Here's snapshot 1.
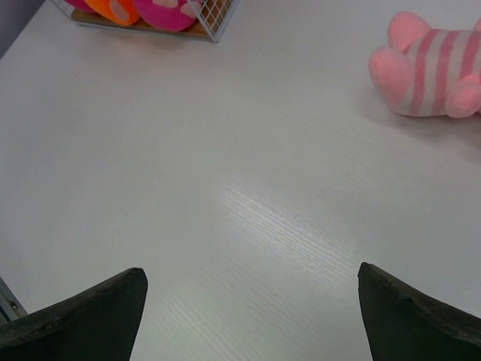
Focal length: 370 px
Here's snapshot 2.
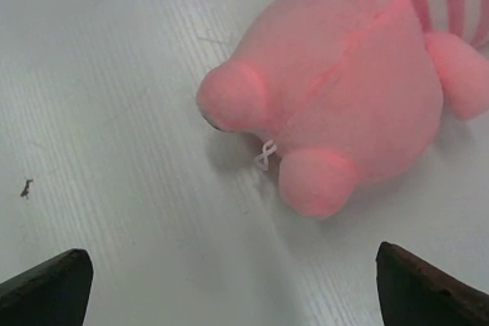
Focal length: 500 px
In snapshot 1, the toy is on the left.
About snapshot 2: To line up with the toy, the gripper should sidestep right.
